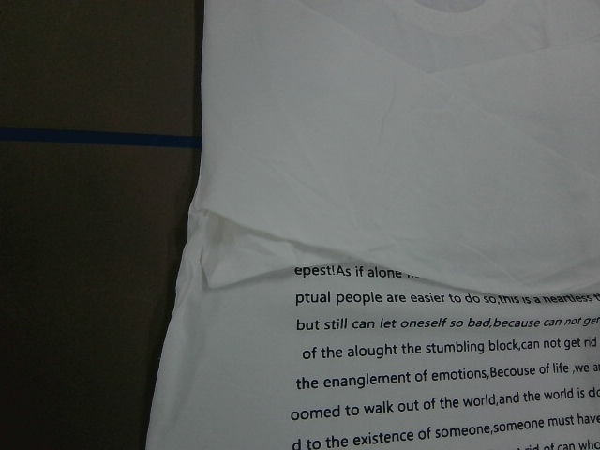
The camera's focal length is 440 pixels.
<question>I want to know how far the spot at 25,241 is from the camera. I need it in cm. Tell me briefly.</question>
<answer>The spot at 25,241 sits about 31.4 cm away.</answer>
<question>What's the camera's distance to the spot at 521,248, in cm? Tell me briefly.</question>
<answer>It's about 40.8 cm away.</answer>
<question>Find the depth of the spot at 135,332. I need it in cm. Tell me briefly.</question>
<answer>Estimated at 32.0 cm.</answer>
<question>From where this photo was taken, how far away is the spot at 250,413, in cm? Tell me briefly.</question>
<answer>Looks like 32.7 cm.</answer>
